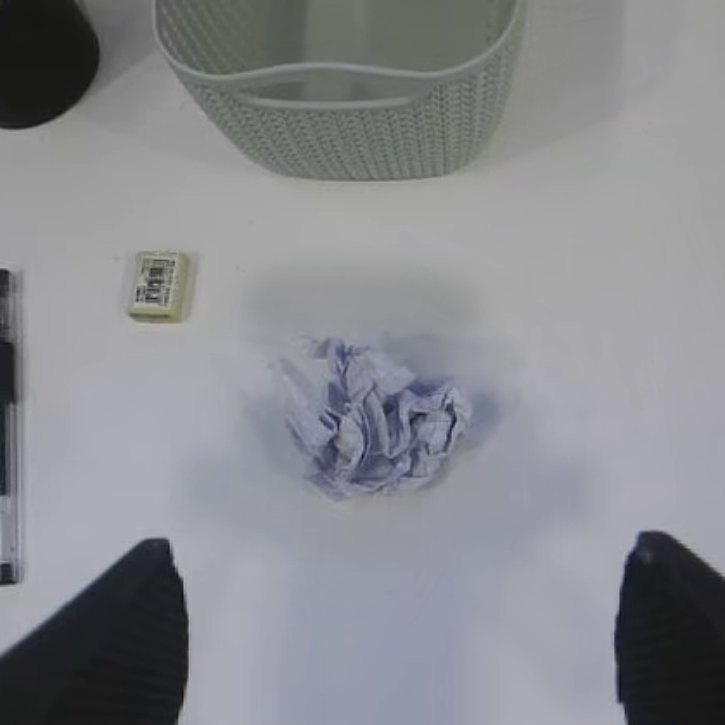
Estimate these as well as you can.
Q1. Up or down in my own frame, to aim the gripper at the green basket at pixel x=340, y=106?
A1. Up.

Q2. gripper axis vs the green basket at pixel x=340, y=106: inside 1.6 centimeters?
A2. No.

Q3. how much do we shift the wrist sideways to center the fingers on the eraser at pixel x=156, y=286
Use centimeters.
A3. 10.5 centimeters to the left.

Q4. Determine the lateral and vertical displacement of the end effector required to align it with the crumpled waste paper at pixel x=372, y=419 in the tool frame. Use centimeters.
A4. 0.5 centimeters to the left; 7.6 centimeters down.

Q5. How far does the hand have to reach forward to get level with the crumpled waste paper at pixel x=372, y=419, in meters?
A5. Around 0.193 meters.

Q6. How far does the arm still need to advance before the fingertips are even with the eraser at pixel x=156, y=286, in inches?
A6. Around 11.0 inches.

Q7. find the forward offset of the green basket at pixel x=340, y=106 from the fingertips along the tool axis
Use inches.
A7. Around 9.9 inches.

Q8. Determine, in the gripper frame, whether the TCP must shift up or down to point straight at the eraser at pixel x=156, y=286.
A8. Down.

